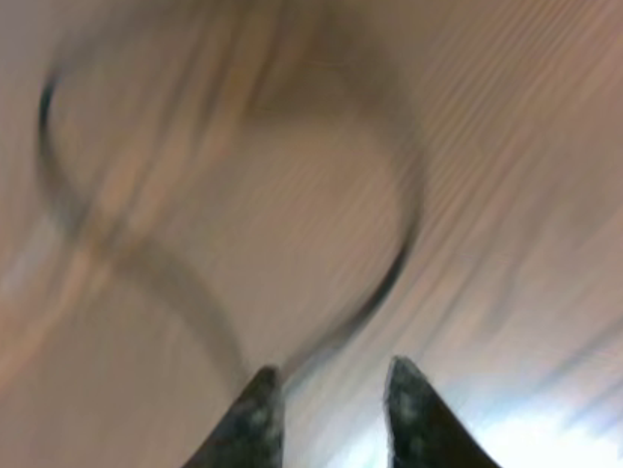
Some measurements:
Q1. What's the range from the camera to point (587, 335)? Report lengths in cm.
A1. 24.2 cm.

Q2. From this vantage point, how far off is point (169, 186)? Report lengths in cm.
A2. 27.8 cm.

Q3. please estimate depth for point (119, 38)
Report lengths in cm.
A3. 28.2 cm.

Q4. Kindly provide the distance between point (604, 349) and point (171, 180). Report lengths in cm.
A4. 24.5 cm.

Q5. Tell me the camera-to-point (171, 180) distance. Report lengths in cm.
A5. 27.8 cm.

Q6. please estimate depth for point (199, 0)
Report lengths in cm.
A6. 27.3 cm.

